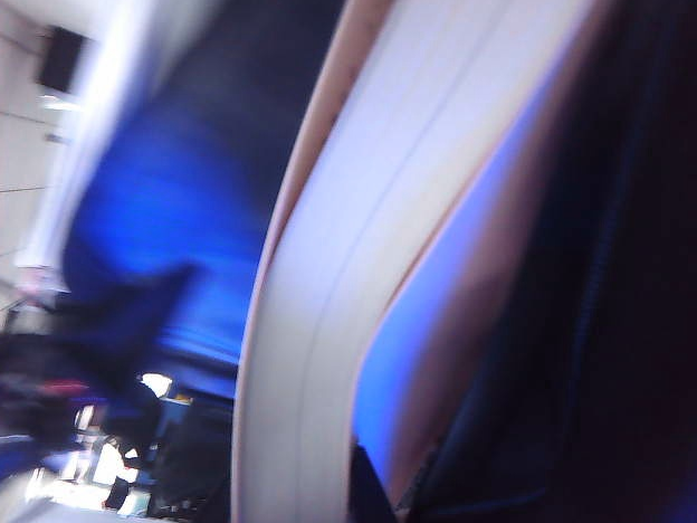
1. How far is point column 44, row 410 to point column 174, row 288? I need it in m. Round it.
~0.09 metres
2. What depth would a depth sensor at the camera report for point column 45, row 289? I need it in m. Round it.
Estimated at 0.28 metres.
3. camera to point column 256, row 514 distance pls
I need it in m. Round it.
Roughly 0.08 metres.
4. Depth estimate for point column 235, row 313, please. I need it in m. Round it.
Depth: 0.30 metres.
